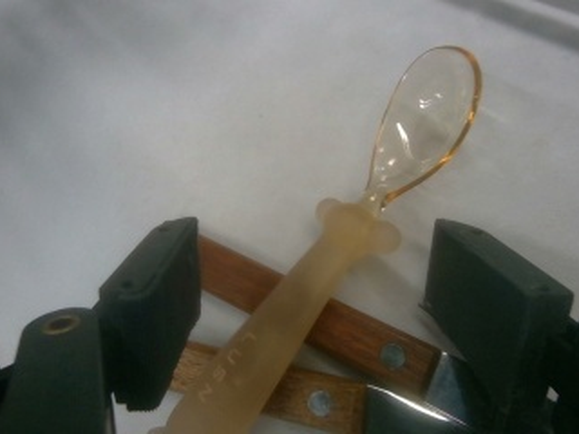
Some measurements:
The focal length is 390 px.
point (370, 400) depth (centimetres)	9.7
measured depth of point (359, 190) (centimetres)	12.8
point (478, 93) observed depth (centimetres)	12.5
